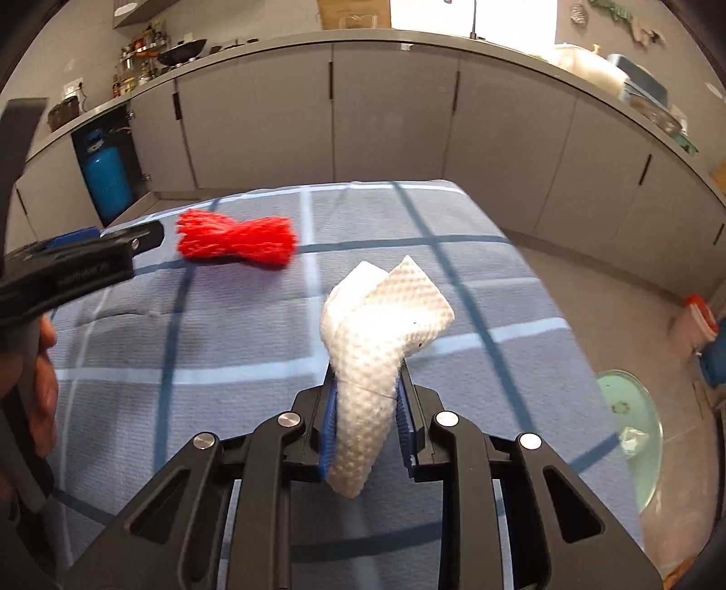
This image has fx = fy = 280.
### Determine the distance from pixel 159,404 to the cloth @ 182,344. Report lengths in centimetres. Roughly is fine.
4 cm or so.

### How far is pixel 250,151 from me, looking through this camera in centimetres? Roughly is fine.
Roughly 104 cm.

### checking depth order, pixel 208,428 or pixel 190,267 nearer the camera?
The nearer one is pixel 208,428.

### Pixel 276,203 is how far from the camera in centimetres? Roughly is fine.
That's 27 cm.

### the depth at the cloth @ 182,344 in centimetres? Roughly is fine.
Roughly 16 cm from the viewpoint.

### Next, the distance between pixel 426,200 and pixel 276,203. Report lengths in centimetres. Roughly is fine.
Best guess: 16 cm.

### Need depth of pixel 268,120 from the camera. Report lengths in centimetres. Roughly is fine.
I'd estimate 92 cm.

